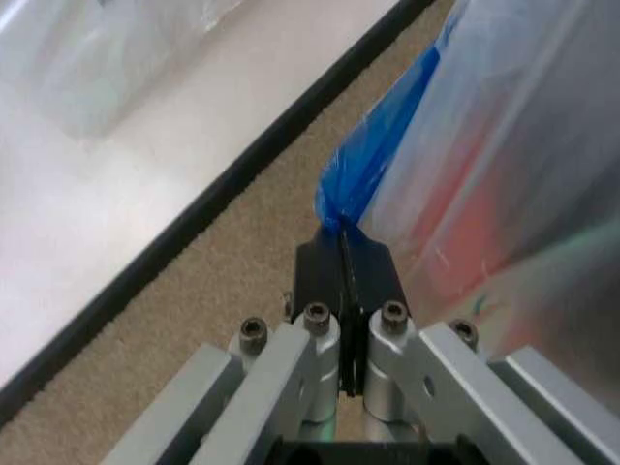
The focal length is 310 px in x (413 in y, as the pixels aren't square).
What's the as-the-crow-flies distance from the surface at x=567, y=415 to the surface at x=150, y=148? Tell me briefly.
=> Somewhere around 351 millimetres.
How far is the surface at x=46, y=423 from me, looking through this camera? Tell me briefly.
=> Roughly 430 millimetres.
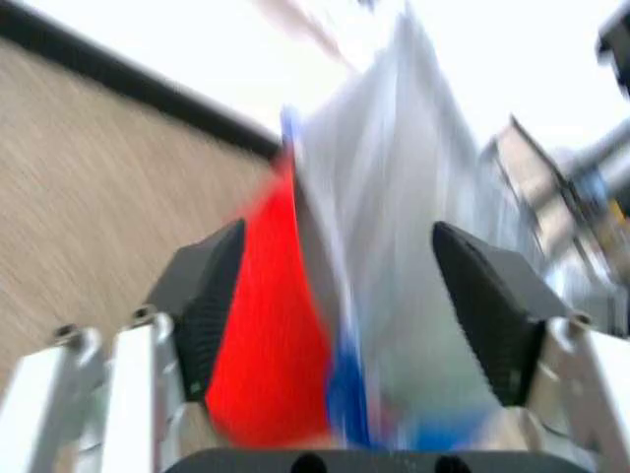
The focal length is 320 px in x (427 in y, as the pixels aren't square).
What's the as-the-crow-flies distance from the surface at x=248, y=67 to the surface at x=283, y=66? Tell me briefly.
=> Somewhere around 53 millimetres.
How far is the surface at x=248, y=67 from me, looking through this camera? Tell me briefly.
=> Roughly 484 millimetres.
